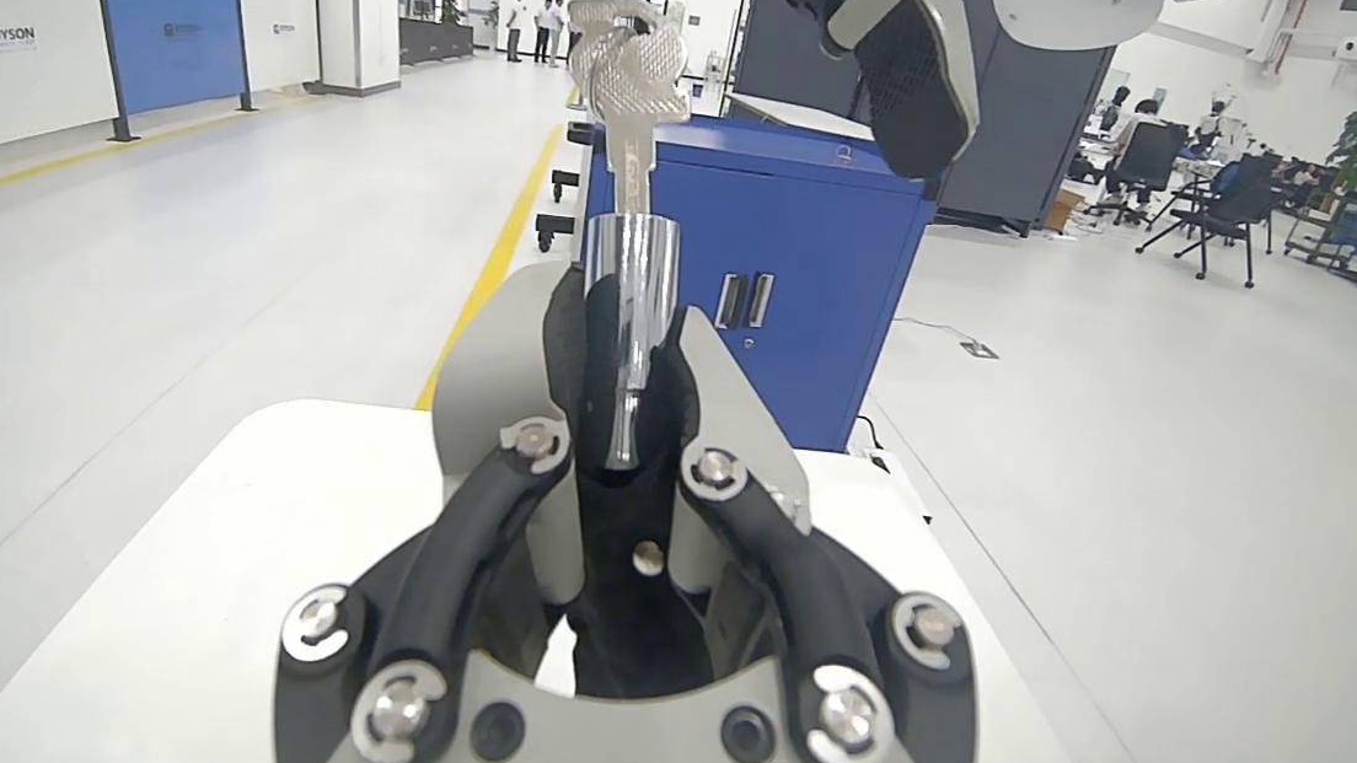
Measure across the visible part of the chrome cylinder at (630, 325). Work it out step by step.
Physical size ~ 4.9 cm
Opposite edges: (626, 469), (634, 214)
Size in the image = sqrt((634 - 626)**2 + (469 - 214)**2) = 255 px
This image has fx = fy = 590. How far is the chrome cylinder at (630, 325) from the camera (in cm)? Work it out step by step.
Depth = focal length * physical size / size in the image = 590 * 4.9 / 255 = 11.3 cm
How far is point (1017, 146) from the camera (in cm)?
411.9
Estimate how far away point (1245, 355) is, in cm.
273.4
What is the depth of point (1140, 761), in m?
0.932
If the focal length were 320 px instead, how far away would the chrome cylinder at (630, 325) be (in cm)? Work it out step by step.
Depth = focal length * physical size / size in the image = 320 * 4.9 / 255 = 6.1 cm
